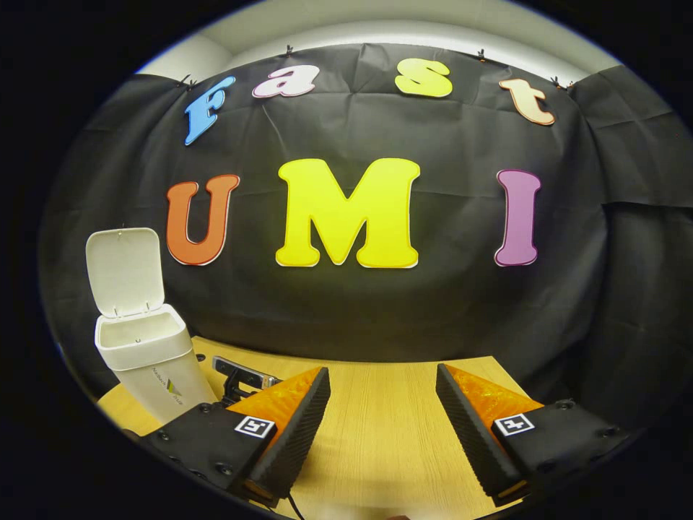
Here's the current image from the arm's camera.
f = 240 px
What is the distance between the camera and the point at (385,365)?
61.7 centimetres
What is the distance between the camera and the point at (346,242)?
54.9 centimetres
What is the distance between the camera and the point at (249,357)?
64.8 centimetres
